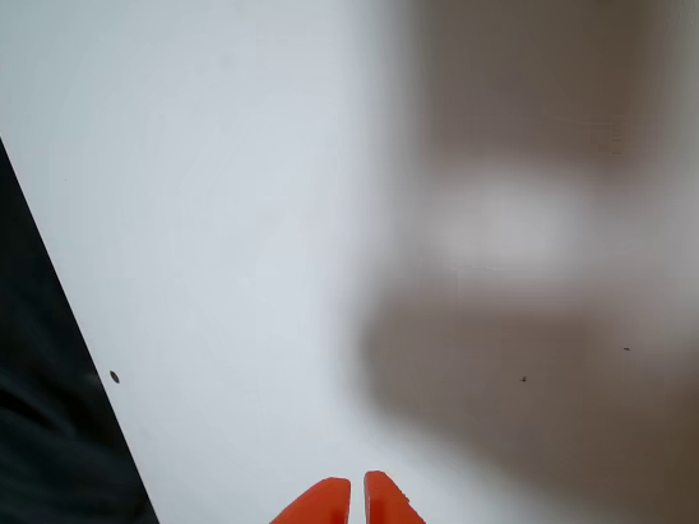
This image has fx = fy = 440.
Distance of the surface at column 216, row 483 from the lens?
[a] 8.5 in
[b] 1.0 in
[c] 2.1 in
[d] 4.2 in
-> a
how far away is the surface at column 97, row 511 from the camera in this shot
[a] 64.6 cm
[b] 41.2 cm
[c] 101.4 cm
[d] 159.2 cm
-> b
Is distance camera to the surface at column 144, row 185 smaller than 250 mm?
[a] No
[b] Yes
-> b
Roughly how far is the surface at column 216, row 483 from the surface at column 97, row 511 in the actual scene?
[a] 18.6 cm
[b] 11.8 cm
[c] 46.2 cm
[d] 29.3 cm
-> d
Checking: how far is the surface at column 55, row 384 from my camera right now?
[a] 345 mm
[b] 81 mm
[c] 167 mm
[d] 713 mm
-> a
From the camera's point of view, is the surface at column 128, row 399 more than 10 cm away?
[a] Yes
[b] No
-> a
